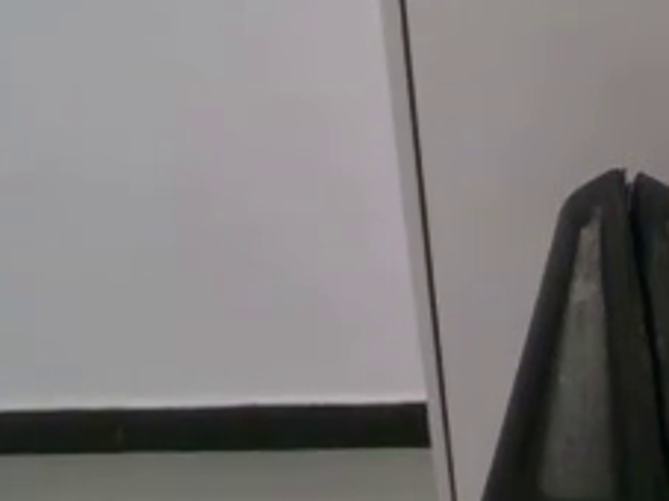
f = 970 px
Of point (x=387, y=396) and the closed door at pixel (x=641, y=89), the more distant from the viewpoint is point (x=387, y=396).
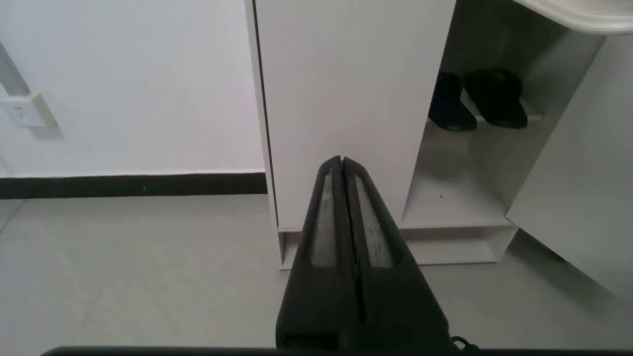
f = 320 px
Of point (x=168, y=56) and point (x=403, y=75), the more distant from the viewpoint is point (x=168, y=56).
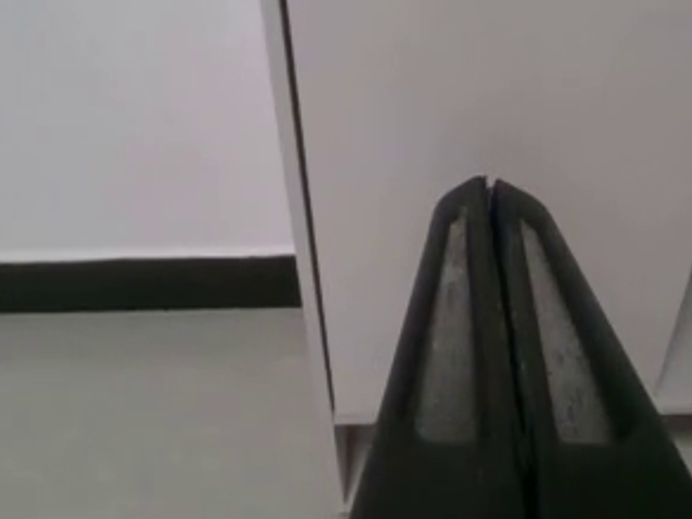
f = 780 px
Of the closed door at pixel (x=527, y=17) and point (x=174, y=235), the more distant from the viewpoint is point (x=174, y=235).
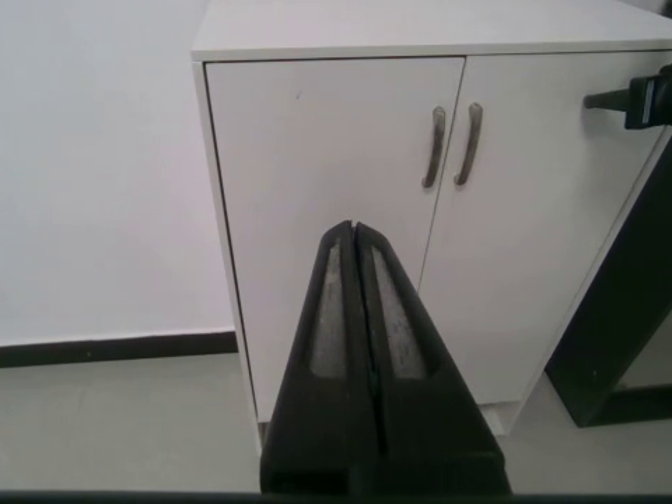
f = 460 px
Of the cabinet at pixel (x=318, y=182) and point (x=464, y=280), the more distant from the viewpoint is point (x=464, y=280).
